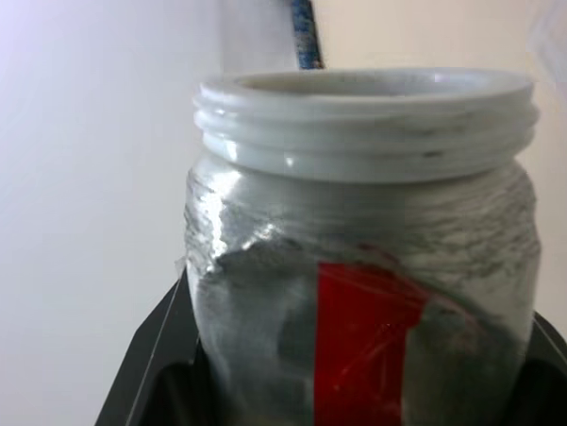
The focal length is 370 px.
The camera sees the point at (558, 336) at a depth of 6.5 cm.
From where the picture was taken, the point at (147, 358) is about 6.0 cm away.
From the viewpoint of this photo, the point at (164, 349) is 6.1 cm away.
